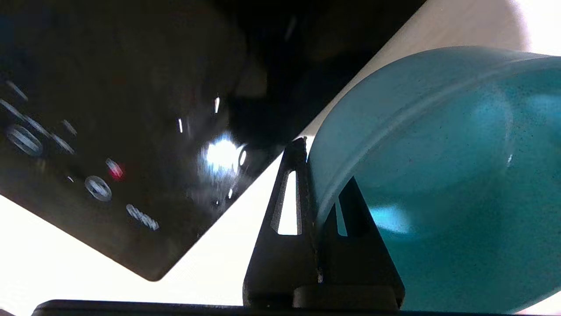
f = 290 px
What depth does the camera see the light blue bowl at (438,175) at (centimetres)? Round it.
Around 16 cm.
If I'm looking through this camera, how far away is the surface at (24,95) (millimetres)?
It's 155 mm away.
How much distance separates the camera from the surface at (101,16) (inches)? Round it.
The surface at (101,16) sits about 6 in away.
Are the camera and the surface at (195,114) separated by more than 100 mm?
yes
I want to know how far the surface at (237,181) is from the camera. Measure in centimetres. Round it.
Depth: 19 cm.
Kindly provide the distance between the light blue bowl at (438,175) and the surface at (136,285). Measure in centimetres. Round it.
Best guess: 23 cm.
